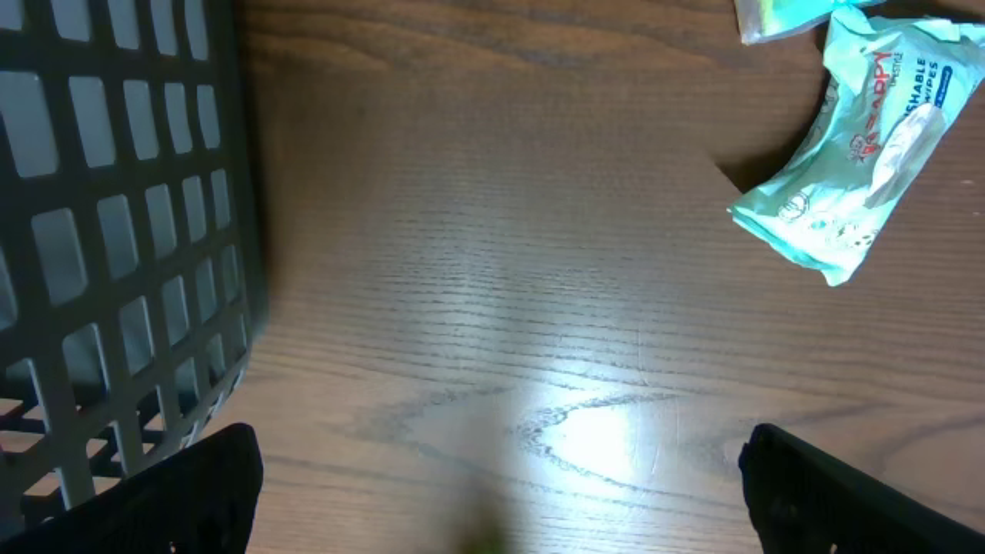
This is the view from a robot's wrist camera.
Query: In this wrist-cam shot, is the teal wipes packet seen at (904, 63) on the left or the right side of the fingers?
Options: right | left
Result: right
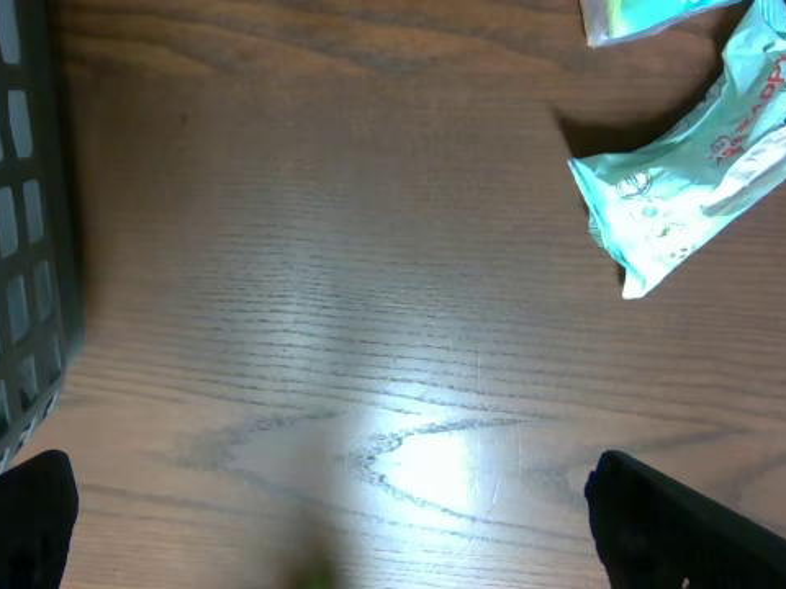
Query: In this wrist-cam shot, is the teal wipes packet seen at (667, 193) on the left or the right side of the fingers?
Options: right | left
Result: right
